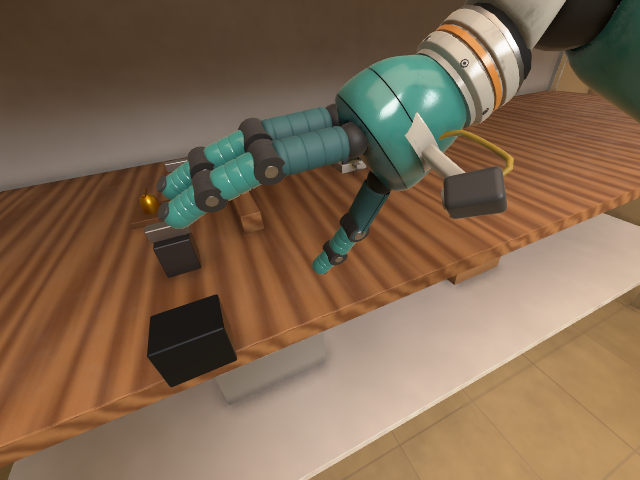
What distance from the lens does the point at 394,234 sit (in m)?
0.459

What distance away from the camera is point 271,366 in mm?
710

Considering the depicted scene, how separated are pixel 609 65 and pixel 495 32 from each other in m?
0.063

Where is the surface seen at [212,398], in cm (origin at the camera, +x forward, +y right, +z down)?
(74.1, -28.9, 42.6)

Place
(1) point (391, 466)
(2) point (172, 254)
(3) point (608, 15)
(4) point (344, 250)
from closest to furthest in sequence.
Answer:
1. (3) point (608, 15)
2. (4) point (344, 250)
3. (2) point (172, 254)
4. (1) point (391, 466)

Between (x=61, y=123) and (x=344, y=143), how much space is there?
92.8 cm

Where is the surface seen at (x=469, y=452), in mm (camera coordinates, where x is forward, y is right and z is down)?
(904, 490, 697)

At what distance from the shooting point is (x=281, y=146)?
14.0 centimetres

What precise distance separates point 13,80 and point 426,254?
991mm

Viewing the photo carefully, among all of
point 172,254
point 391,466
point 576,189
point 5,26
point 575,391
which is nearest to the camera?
point 172,254

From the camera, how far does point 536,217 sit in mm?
473

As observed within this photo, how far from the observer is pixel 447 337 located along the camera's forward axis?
84.3 cm

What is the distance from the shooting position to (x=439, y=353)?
2.634 feet

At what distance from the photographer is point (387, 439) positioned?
0.948 m

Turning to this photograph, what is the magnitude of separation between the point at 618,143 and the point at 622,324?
1.004m

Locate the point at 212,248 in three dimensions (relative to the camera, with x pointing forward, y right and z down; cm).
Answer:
(46.0, -18.0, 1.4)

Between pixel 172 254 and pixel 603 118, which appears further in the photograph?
pixel 603 118

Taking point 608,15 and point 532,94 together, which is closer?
point 608,15

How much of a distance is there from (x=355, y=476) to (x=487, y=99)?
1098 millimetres

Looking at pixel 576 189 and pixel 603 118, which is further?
pixel 603 118

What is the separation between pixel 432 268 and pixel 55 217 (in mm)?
758

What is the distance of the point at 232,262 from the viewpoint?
0.426 meters

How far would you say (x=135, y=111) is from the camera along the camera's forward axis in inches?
30.21
